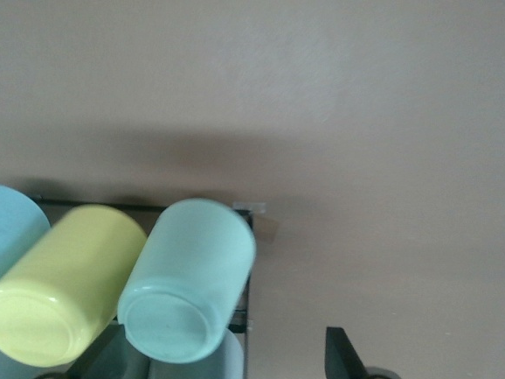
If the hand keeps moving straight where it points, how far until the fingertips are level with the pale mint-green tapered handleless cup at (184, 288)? 0.005 m
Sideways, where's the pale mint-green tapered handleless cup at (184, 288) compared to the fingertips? 0.022 m left
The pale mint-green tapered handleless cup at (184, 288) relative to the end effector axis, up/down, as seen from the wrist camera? 0.022 m up
